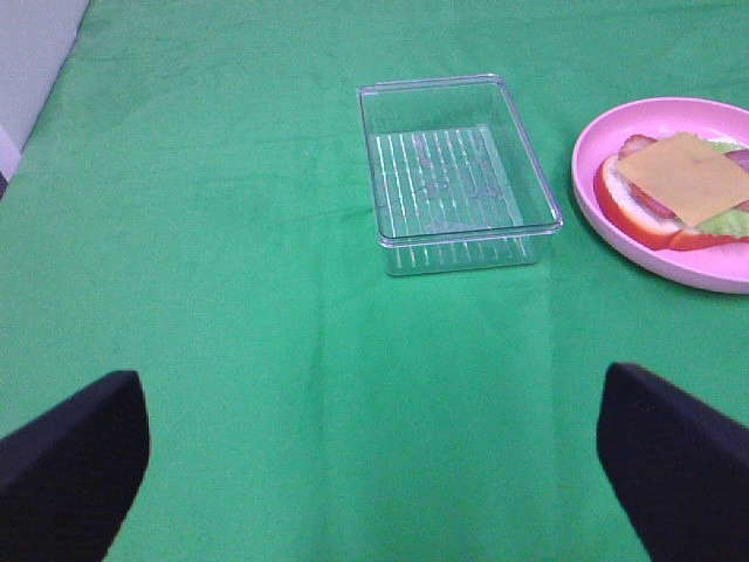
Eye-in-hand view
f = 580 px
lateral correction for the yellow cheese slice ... 25.5 cm to the right
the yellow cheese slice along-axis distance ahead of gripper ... 36.0 cm
